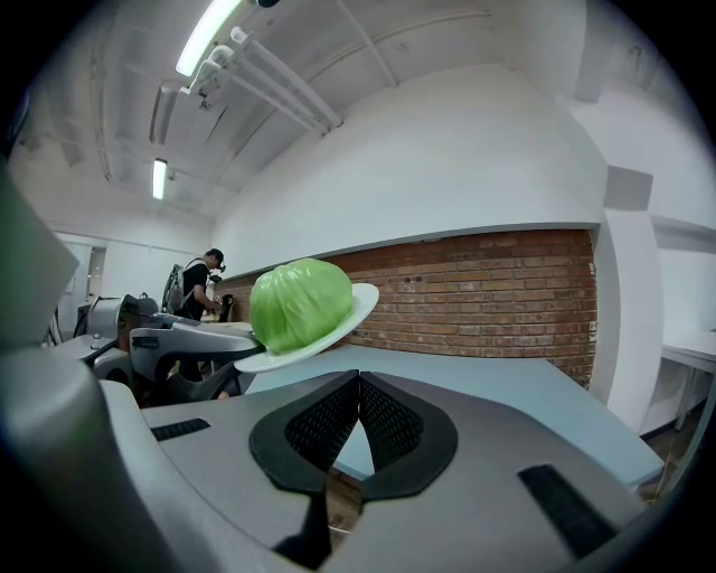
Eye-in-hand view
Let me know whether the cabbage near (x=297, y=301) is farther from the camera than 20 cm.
No.
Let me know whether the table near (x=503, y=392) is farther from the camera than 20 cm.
Yes.
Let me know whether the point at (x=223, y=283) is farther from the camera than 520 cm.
No.
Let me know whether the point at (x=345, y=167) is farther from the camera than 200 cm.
No.
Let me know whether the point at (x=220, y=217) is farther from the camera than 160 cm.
Yes.
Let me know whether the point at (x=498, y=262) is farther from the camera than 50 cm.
Yes.
